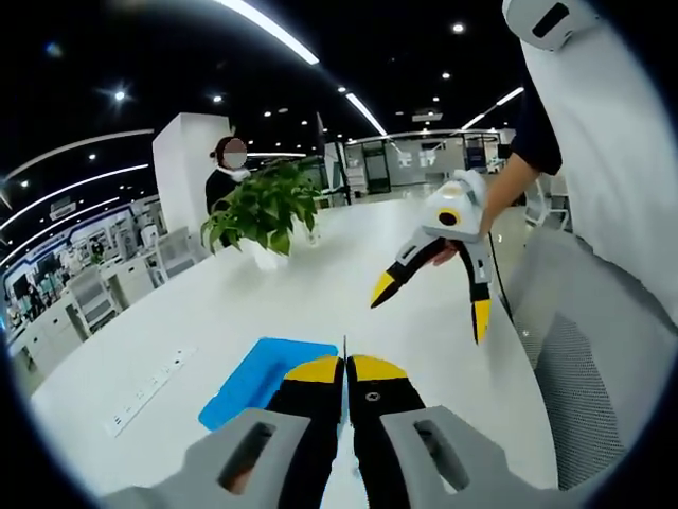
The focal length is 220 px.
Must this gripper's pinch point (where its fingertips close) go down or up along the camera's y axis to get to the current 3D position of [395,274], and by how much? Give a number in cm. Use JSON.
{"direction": "up", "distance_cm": 3.4}

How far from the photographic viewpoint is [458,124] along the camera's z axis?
4620 mm

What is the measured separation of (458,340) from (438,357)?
0.047m

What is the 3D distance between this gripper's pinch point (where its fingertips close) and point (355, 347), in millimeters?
232

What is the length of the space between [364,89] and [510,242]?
3663 mm

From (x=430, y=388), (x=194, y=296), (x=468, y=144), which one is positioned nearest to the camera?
(x=430, y=388)

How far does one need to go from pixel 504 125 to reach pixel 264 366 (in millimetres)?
7051

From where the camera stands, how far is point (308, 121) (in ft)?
14.480

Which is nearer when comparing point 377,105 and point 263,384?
point 263,384

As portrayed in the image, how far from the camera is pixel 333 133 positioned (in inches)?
197.26

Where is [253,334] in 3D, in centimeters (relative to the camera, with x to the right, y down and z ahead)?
(-17.6, 15.5, 39.4)

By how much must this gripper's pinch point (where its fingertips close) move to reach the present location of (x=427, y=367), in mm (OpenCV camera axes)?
(110, 93, 146)

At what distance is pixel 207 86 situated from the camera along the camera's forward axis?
6.660 feet

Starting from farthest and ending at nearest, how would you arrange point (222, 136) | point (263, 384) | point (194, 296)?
1. point (222, 136)
2. point (194, 296)
3. point (263, 384)

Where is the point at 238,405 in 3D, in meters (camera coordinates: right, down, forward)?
(-0.136, 0.195, 0.219)

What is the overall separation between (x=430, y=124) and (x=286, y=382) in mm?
6328

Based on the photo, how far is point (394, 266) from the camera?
295 millimetres

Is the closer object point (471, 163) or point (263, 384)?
point (263, 384)

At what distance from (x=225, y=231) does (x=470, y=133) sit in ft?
20.772

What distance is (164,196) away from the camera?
2.661 m

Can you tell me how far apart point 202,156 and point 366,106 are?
348.1 centimetres

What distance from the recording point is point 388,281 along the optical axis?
0.288 meters

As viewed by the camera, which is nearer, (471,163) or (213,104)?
(213,104)

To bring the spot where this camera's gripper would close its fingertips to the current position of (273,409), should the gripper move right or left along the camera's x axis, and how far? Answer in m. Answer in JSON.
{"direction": "left", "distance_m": 0.026}

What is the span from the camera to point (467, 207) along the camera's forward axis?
8.78 inches

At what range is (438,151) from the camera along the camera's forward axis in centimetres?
503.1

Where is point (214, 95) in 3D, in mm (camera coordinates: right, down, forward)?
(-1983, -2444, 2351)
